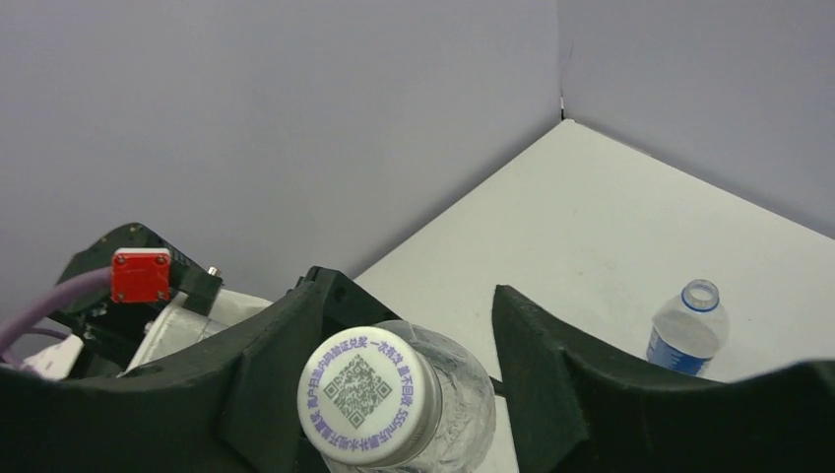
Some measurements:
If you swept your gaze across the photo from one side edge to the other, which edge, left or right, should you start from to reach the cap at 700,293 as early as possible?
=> right
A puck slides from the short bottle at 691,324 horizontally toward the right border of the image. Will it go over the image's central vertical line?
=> no
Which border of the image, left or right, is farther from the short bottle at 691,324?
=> left
